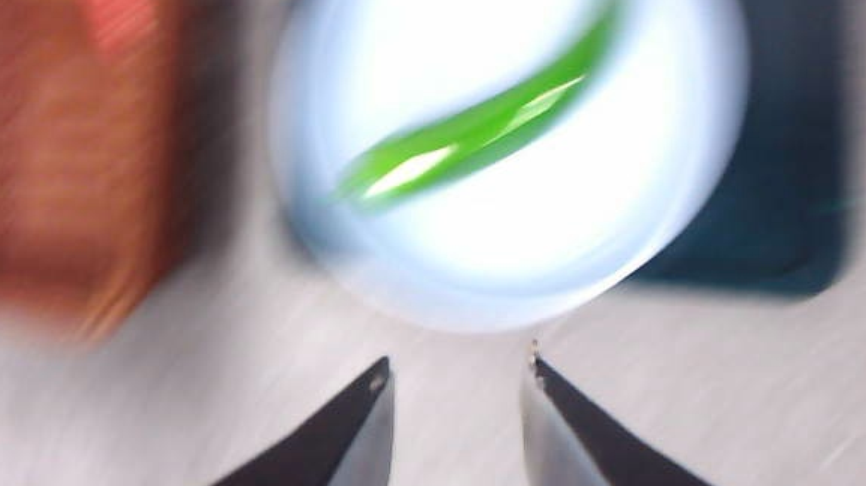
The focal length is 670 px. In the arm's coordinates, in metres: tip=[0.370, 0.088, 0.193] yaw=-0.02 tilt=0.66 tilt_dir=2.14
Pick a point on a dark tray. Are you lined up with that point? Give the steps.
Dark tray: pixel (769, 231)
Going straight down, the gripper lands at: (616, 368)
Error right in the image ≈ 0.063 m
Error up in the image ≈ 0.054 m
Image right, in the arm's axes = (cos(yaw), sin(yaw)) = (cos(-0.02), sin(-0.02)) = (1.000, -0.020)
Image up, in the arm's axes = (-sin(yaw), cos(yaw)) = (0.020, 1.000)
Move = error right × image right + error up × image up = 0.063 × (1.000, -0.020) + 0.054 × (0.020, 1.000) = (0.064, 0.053) m
Target = tip + move = (0.370, 0.088) + (0.064, 0.053) = (0.434, 0.141) m
Distance to move = √(0.064² + 0.053²) = 0.083 m
Lined up (within 0.02 m)? 0.083 ≥ 0.02, so no
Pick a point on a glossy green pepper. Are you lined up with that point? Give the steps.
Glossy green pepper: pixel (452, 147)
Going straight down, the gripper lands at: (616, 368)
Error right in the image ≈ -0.062 m
Error up in the image ≈ 0.094 m
Image right, in the arm's axes = (cos(yaw), sin(yaw)) = (cos(-0.02), sin(-0.02)) = (1.000, -0.020)
Image up, in the arm's axes = (-sin(yaw), cos(yaw)) = (0.020, 1.000)
Move = error right × image right + error up × image up = -0.062 × (1.000, -0.020) + 0.094 × (0.020, 1.000) = (-0.060, 0.095) m
Target = tip + move = (0.370, 0.088) + (-0.060, 0.095) = (0.310, 0.183) m
Distance to move = √((-0.060)² + 0.095²) = 0.112 m
Lined up (within 0.02 m)? 0.112 ≥ 0.02, so no
